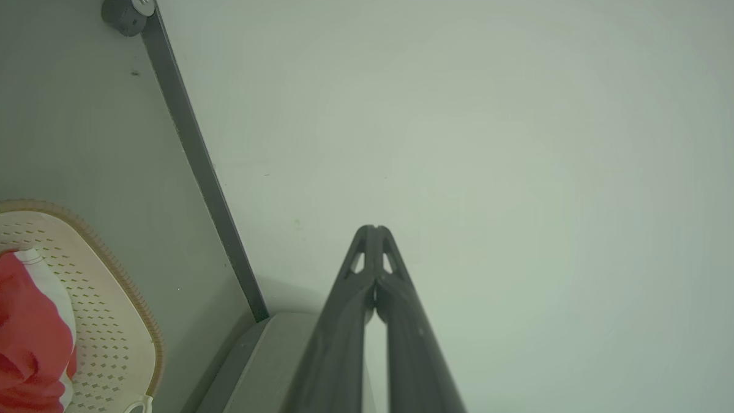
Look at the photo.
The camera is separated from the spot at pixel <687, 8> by 0.383 m.
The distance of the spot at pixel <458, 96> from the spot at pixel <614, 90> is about 0.242 m.
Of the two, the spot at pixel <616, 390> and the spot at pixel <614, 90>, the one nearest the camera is the spot at pixel <614, 90>.
